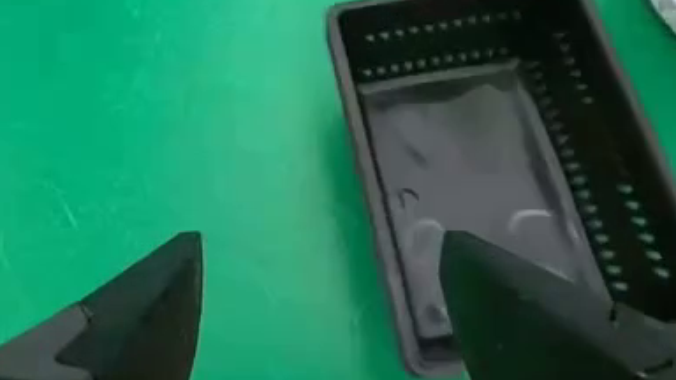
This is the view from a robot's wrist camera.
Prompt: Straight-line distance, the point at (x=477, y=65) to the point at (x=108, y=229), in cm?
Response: Approximately 20.9 cm.

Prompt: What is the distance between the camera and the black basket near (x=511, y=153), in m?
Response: Approximately 0.295 m.

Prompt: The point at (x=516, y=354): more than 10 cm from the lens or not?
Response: No.

